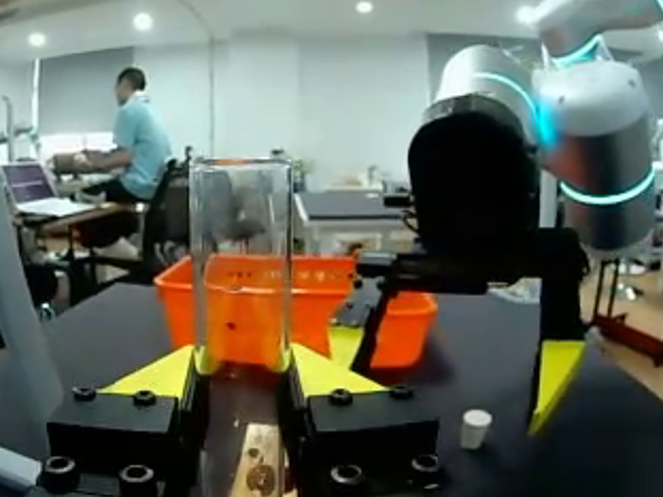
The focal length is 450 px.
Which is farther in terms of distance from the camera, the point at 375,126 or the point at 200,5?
the point at 375,126

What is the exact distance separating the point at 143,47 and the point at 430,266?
579.4cm

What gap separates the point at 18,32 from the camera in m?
3.611

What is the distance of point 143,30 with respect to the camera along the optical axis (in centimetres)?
433.6

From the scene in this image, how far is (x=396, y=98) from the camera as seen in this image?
5.054 m

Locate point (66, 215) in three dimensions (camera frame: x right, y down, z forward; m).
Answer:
(-1.135, -0.117, 1.711)

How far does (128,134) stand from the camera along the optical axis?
7.451 ft

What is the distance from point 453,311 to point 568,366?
0.495 meters

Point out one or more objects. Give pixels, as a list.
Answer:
- clear test tube (243, 245)

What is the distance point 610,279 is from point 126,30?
534.7cm

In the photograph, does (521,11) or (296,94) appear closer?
(521,11)

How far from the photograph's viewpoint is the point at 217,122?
16.728ft

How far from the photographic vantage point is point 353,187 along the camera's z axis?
3670 millimetres

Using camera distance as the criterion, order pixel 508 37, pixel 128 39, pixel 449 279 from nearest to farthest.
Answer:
1. pixel 449 279
2. pixel 128 39
3. pixel 508 37

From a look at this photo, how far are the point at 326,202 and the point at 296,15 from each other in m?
3.018

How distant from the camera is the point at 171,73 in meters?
4.971

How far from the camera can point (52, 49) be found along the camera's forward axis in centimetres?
445.3

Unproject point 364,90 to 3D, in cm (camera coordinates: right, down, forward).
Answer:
(42.3, -180.6, 501.0)
